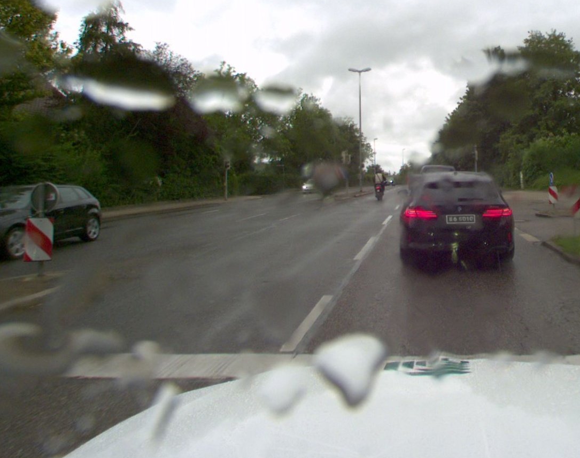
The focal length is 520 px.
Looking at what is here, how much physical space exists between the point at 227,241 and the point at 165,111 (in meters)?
21.8

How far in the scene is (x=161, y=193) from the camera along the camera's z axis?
31.1 metres

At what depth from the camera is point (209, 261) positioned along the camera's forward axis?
9.84 meters

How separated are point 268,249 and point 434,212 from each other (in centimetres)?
409

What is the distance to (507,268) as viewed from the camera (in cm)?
726

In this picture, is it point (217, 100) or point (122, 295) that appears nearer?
point (122, 295)

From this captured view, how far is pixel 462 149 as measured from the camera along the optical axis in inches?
2142

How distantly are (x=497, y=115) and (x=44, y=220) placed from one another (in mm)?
49468

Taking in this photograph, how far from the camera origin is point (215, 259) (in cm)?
999

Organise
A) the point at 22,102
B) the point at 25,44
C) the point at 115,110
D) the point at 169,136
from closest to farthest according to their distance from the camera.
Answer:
the point at 25,44, the point at 22,102, the point at 115,110, the point at 169,136

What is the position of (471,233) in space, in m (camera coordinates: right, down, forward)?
(2.66, 0.09, 7.27)

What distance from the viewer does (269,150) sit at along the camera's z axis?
62.4m

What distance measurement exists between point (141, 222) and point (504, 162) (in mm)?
46217

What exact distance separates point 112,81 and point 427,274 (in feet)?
78.0

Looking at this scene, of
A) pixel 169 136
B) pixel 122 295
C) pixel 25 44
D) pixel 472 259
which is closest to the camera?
pixel 472 259

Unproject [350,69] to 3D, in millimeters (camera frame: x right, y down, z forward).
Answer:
(5157, -13243, 42746)

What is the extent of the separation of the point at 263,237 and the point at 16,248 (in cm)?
567

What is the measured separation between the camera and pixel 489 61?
51274 mm

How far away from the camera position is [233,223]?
1665 centimetres

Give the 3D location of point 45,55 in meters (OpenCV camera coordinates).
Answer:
(-7.71, -5.73, 19.00)

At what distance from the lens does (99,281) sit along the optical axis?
8433 mm

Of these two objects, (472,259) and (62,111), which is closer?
(472,259)

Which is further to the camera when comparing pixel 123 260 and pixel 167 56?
pixel 167 56
